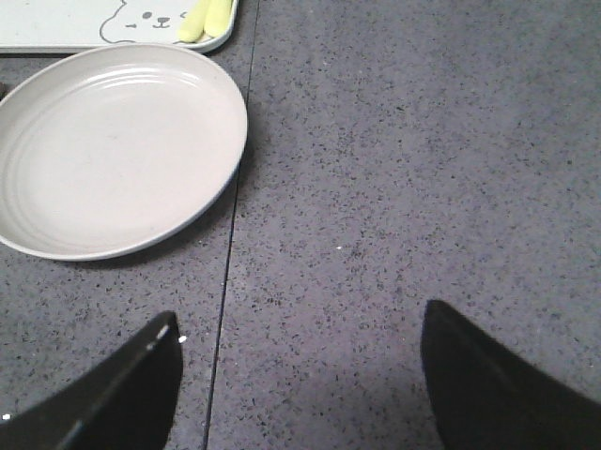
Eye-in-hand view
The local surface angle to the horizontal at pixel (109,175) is 0 deg.
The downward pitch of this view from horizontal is 57 deg.
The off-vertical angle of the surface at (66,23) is 90 deg.
